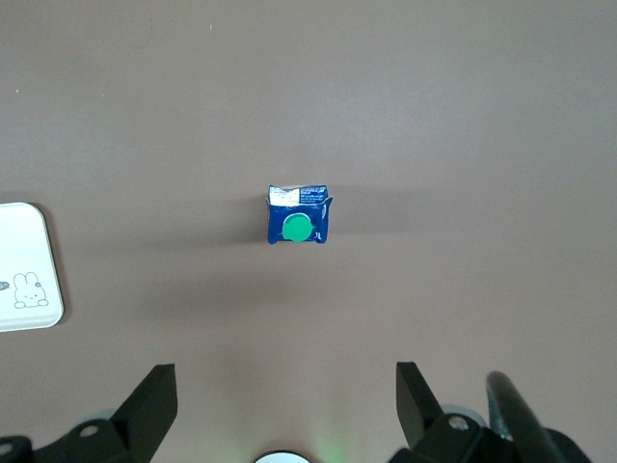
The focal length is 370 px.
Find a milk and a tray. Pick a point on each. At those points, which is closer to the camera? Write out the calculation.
Milk: pixel (298, 215), depth: about 42.0 cm
Tray: pixel (24, 266), depth: about 63.5 cm
Comparison: 42.0 < 63.5
Closer to the camera: milk
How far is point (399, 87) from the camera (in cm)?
59.3
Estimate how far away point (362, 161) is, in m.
0.61
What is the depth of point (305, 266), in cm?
64.5
